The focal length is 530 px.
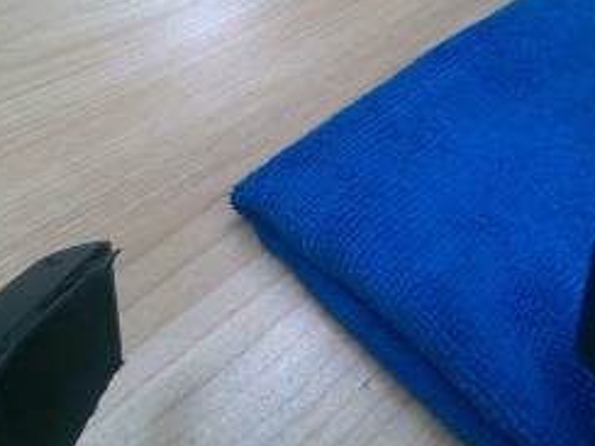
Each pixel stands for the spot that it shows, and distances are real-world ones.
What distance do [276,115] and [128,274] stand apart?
0.070 meters

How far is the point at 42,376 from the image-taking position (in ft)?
0.223

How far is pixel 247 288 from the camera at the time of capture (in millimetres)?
141

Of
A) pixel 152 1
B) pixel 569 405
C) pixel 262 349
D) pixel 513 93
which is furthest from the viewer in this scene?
pixel 152 1

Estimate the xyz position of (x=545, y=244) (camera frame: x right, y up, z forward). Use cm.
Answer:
(6.1, -0.5, 13.2)

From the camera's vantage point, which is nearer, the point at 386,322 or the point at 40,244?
the point at 386,322

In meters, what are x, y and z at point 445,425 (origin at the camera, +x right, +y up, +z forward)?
(0.035, -0.048, 0.124)

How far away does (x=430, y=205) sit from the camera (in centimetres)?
13.5

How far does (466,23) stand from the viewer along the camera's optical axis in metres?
0.204

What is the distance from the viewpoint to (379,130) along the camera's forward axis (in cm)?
14.8

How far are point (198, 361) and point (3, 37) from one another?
0.143 meters

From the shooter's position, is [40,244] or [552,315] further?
[40,244]

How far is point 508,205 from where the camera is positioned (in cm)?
13.9

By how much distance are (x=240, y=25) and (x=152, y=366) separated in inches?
5.11

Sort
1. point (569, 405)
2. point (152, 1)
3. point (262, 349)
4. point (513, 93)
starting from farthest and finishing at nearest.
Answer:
point (152, 1)
point (513, 93)
point (262, 349)
point (569, 405)

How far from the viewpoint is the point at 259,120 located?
6.81 inches

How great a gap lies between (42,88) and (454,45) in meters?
0.134

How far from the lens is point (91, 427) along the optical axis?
120 mm

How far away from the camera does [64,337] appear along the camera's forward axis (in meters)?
0.073

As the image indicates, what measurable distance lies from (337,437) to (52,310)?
76 mm

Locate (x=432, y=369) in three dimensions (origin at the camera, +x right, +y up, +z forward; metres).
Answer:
(0.030, -0.033, 0.118)

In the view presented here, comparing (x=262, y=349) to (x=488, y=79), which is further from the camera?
(x=488, y=79)

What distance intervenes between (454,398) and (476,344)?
1.3 centimetres
